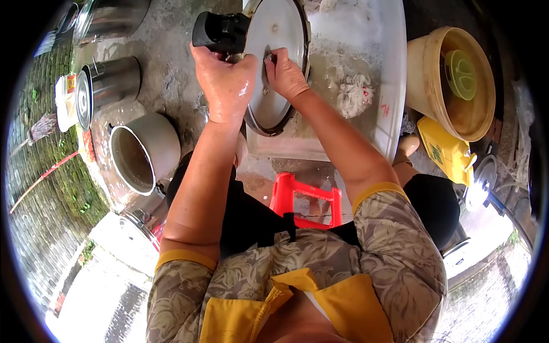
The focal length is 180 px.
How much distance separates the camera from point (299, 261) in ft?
0.721

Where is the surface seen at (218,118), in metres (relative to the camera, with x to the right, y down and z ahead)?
(-0.069, -0.075, 0.198)

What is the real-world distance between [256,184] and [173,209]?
1.908 ft

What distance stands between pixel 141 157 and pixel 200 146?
0.815 metres

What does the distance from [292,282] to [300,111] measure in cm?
31.0

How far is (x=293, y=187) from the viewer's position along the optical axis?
68.2cm

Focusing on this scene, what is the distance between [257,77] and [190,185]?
251 mm

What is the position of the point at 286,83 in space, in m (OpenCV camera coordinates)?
(0.022, -0.193, 0.318)

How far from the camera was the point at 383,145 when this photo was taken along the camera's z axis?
1.603ft

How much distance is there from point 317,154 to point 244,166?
0.374 metres

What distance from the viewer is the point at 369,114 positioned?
20.43 inches

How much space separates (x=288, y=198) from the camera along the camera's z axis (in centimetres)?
64.7

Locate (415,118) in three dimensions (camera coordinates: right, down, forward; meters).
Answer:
(0.566, -0.247, 0.508)

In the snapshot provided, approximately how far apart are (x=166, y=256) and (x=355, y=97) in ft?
1.973

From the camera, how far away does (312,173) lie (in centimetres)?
72.8

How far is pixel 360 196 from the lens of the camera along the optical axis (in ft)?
0.859

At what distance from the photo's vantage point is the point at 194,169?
0.219 m

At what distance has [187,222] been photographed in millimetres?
223
